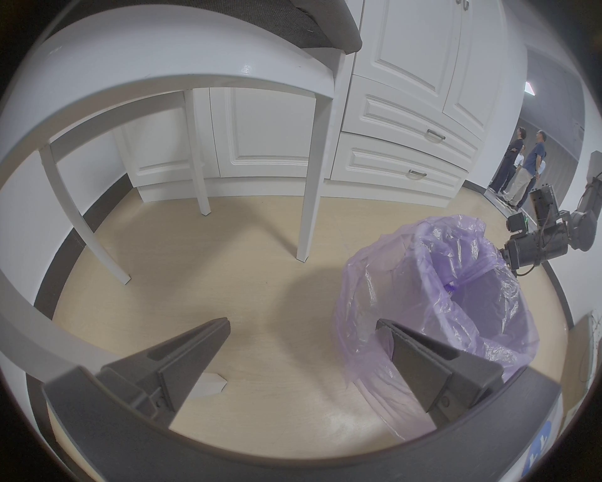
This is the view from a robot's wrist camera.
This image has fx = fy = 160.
1. I'd like the distance from the camera to the spot at (293, 296). I need it in mm.
351 mm
2. Distance of the spot at (393, 227) from the lens, in mm?
566 mm
3. how far away is the spot at (256, 147) from the spot at (307, 260)
I need it in mm.
389 mm
4. What depth does the camera see the spot at (368, 184) at, in mm?
629 mm
5. The spot at (256, 147) — depth, in mm?
467 mm
6. Can you tell if the spot at (234, 144) is closer to the camera than the spot at (222, 175)?
Yes
